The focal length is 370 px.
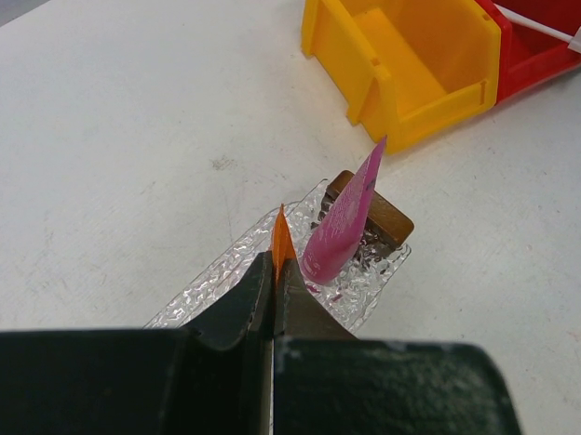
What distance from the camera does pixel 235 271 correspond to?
0.292 meters

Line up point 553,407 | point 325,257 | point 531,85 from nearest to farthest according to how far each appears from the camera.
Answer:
point 325,257
point 553,407
point 531,85

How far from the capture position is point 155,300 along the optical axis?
0.920 feet

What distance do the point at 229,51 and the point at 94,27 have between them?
5.44 inches

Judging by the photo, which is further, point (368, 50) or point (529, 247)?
point (529, 247)

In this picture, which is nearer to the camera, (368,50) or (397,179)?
(368,50)

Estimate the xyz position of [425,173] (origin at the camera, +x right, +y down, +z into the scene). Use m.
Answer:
(0.125, -0.041, 0.339)

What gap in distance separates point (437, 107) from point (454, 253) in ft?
0.412

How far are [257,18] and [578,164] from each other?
0.357m

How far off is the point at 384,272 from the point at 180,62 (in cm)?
27.8

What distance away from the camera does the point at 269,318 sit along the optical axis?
9.2 cm

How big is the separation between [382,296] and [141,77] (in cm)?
29.9

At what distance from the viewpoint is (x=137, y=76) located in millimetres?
351

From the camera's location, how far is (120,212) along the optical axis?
30.3 cm

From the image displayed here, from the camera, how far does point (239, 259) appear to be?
0.296m

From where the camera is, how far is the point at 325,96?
360 millimetres

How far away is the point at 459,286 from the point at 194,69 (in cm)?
31.6

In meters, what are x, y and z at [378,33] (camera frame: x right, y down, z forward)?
(0.094, -0.196, 0.391)

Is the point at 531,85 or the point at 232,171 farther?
the point at 531,85

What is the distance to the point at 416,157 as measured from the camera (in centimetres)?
34.4

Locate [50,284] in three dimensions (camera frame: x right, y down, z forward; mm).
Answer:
(-184, 52, 278)

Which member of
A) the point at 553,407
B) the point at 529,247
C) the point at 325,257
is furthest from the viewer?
the point at 529,247

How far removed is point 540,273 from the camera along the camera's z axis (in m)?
0.313
